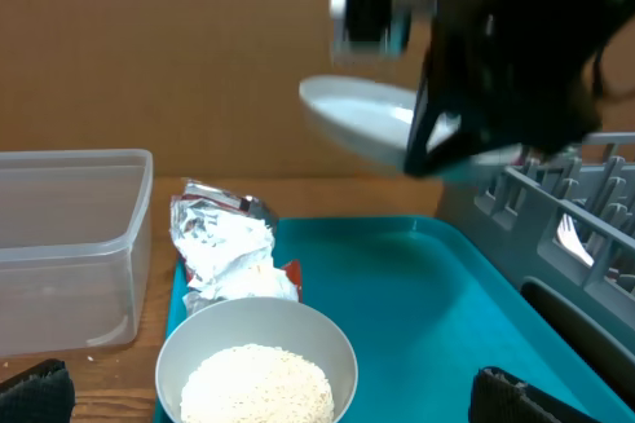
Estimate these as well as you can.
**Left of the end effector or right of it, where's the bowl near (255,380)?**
left

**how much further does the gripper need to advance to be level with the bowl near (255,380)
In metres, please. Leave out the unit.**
0.137

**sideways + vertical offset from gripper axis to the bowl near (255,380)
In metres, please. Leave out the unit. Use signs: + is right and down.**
[-0.012, 0.138]

